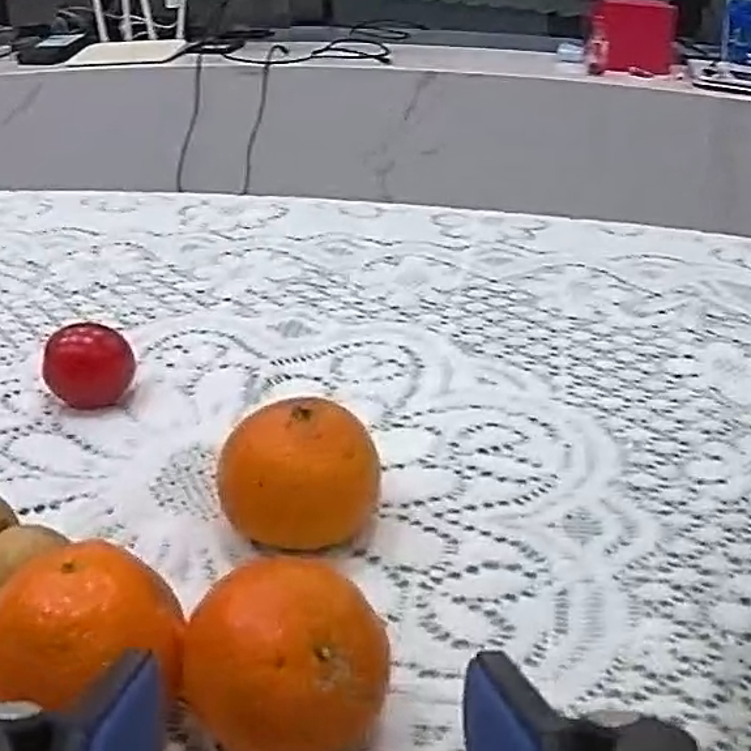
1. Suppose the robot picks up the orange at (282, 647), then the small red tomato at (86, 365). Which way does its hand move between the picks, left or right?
left
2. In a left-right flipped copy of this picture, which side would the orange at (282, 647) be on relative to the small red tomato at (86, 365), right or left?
left
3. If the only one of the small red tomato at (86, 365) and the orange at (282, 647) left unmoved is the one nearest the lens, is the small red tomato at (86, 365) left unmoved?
no
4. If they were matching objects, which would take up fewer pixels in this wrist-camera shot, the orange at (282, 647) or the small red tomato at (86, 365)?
the small red tomato
